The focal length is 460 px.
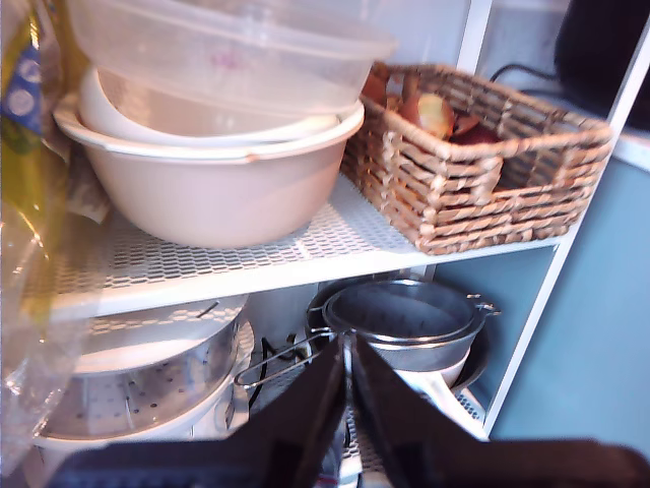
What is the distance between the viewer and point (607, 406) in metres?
0.576

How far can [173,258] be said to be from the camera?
0.383 meters

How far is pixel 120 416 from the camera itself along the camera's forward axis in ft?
1.379

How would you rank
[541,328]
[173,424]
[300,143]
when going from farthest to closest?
[541,328], [173,424], [300,143]

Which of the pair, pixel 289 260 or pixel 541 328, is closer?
pixel 289 260

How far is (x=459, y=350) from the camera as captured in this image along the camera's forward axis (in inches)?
22.28

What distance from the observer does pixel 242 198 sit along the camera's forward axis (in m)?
0.327

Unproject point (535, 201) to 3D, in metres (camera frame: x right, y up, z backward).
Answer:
(0.180, 0.047, -0.418)

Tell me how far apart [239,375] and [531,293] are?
357 millimetres

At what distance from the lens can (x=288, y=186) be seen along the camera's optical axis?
340 mm

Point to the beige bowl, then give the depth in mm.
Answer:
[208,178], 303 mm

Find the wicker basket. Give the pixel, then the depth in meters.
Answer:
[477,164], 0.369 meters

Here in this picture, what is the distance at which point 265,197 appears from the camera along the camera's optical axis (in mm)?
336

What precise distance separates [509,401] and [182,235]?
2.012 feet

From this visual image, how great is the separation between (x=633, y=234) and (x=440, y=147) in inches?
11.29

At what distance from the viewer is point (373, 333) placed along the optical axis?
1.799 feet

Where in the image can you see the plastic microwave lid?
(229,52)

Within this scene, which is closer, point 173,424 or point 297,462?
point 297,462

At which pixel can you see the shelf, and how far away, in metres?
[306, 249], 0.412 metres

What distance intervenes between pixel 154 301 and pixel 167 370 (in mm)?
115

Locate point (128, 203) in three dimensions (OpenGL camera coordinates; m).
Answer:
(-0.153, 0.036, -0.338)
